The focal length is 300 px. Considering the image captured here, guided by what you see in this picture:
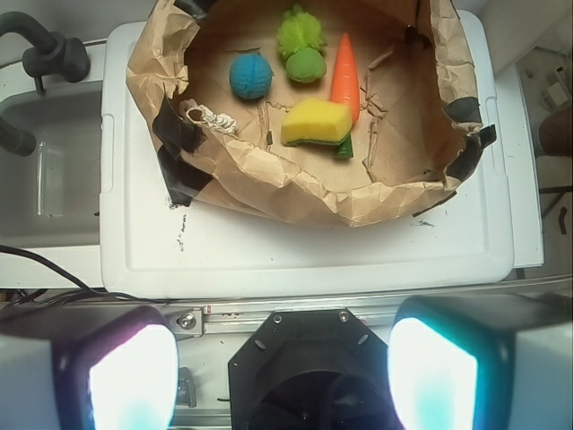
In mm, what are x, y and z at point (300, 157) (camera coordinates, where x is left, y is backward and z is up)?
(-27, -285, 60)

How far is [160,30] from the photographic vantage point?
18.9 centimetres

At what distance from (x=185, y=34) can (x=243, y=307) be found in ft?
0.803

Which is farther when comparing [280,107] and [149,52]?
[280,107]

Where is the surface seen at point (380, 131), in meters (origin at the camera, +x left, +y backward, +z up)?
(-0.106, -0.286, 0.086)

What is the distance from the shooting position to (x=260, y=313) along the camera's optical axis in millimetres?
302

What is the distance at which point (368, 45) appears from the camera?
290 mm

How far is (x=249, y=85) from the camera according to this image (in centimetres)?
27.4

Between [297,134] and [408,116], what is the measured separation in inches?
4.33

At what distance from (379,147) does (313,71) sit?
9.7cm

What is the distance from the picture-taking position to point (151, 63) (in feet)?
0.625

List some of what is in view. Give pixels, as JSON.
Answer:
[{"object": "white board", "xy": [296, 251]}, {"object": "white paper", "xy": [213, 118]}]

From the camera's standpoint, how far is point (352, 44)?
0.290 m

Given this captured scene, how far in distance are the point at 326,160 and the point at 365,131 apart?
0.050 m

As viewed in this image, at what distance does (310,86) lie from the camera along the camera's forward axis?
291mm

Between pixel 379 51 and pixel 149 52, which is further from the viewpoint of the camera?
pixel 379 51

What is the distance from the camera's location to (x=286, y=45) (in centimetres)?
27.9
